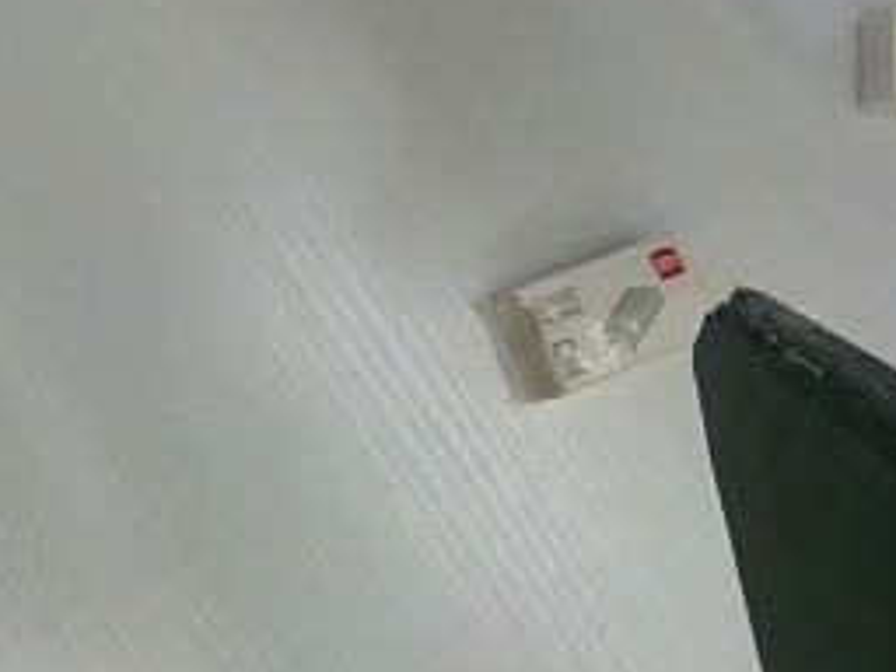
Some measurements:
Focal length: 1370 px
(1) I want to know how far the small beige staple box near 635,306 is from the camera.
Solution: 36.5 centimeters
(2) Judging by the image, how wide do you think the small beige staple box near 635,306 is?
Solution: 2.8 centimeters
